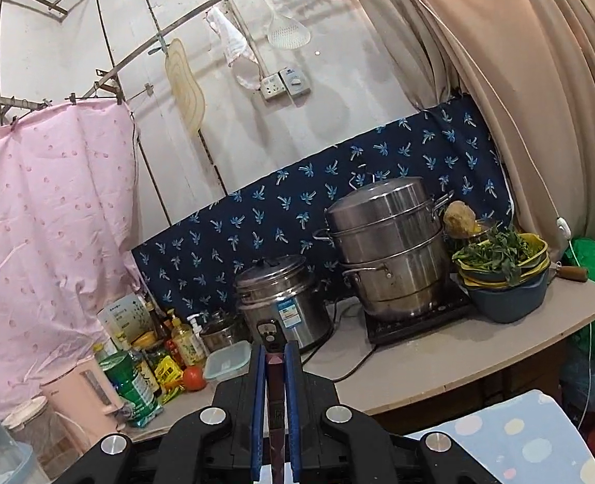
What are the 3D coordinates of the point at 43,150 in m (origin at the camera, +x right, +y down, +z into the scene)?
(-0.899, -0.359, 0.849)

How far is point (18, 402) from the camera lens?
1.621 feet

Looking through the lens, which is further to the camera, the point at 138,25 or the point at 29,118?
the point at 138,25

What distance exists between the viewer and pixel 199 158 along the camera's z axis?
1.23m

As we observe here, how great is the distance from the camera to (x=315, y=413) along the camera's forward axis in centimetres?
7.7

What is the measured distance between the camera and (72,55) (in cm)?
118.8

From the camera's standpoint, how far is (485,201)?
902 millimetres

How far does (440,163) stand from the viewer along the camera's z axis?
99.1cm

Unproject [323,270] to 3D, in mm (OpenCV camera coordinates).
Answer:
(93, 101, 1144)

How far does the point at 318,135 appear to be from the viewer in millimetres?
1162

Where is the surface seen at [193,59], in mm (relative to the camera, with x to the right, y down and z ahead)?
(-427, -792, 1162)

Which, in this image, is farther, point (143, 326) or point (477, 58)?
point (143, 326)

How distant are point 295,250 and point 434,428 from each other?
2.541 ft

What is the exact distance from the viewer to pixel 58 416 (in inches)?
19.48

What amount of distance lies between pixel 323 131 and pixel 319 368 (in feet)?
2.73

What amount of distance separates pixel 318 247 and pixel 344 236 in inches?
13.81

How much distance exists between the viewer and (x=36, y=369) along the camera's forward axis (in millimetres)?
614

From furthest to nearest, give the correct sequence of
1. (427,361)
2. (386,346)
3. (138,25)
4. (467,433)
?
(138,25), (386,346), (427,361), (467,433)

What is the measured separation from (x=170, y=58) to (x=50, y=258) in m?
0.82

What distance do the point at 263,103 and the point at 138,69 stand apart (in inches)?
25.19

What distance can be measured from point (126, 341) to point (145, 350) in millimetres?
104

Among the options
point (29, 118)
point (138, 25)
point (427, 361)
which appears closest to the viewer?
point (427, 361)
